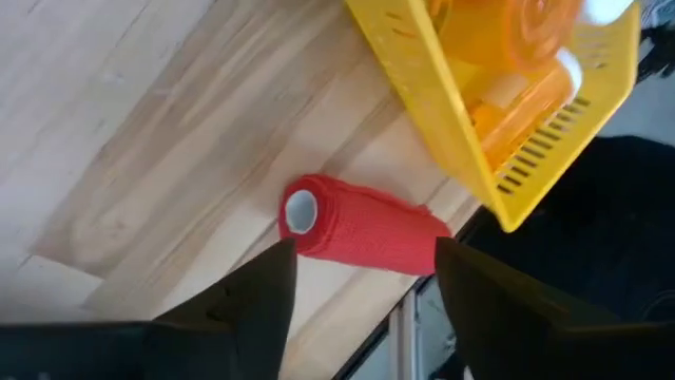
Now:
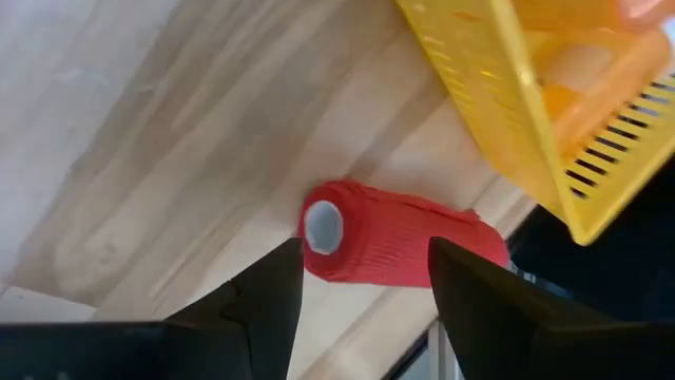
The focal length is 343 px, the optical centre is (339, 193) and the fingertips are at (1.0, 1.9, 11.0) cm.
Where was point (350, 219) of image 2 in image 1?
[323, 206]
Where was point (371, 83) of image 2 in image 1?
[341, 98]
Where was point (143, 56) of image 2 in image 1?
[163, 66]
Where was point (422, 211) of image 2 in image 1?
[383, 203]
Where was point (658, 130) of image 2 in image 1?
[568, 140]
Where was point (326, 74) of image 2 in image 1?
[304, 88]
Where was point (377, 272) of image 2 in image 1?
[345, 252]
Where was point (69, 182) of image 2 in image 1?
[93, 166]
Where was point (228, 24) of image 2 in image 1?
[230, 45]
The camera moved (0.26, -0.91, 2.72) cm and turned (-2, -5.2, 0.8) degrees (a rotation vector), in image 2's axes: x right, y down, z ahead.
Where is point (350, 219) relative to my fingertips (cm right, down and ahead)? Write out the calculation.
Same point in image 1: (323, 206)
Lens distortion: small
Without the rotation = (323, 206) rotated by (2, 5.2, -0.8) degrees = (354, 194)
Shift in y = 194 - 219 = -25 px
Pixels from centre = 194 - 193 = 1 px
Depth = (focal length * move down - pixels from centre * move ahead) / shift = (343 * (-0.91) - 1 * 2.72) / (-25) = (-312.13 - 2.72) / (-25) = -314.85 / (-25) = 12.6 cm
Right of the camera = (x - centre x) * depth / focal length = (350 - 339) * 12.6 / 343 = 0.4 cm
Down from the camera = (y - centre y) * depth / focal length = (219 - 193) * 12.6 / 343 = 1.0 cm
From the fingertips = (right, down, depth) - fingertips = (0.4, 1.0, 12.6) - (1.0, 1.9, 11.0) = (-0.6, -0.9, 1.6) cm
Would closing now pinch that exact spot? no
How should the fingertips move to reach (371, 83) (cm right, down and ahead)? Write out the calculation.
Same point in image 1: (341, 98)
Lens distortion: small
Without the rotation = (341, 98) rotated by (2, 5.2, -0.8) degrees = (371, 84)
Shift in y = 84 - 83 = 1 px, too small to triangulate
Estimated depth: about 12.7 cm
Right of the camera = (x - centre x) * depth / focal length = (371 - 339) * 12.7 / 343 = 1.2 cm
Down from the camera = (y - centre y) * depth / focal length = (83 - 193) * 12.7 / 343 = -4.1 cm
From the fingertips = (right, down, depth) - fingertips = (1.2, -4.1, 12.7) - (1.0, 1.9, 11.0) = (0.2, -6.0, 1.7) cm
Would closing now pinch that exact spot? no
